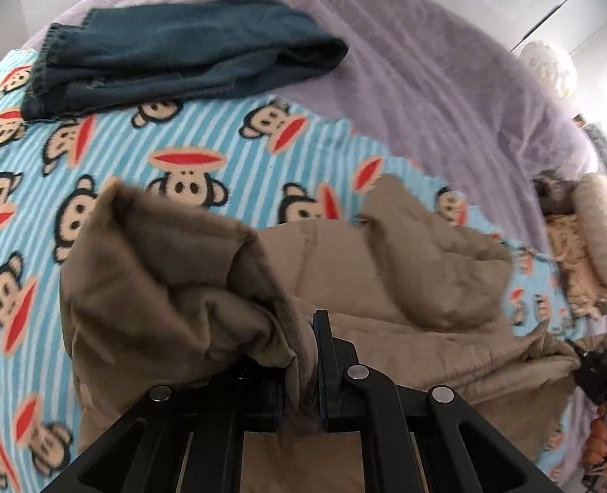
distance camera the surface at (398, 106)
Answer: roughly 41.8 centimeters
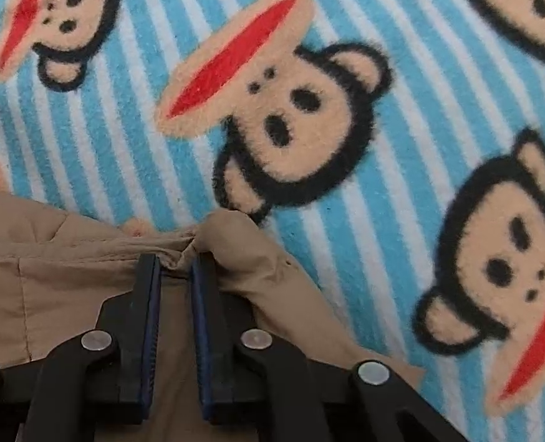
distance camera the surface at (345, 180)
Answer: roughly 12.2 centimeters
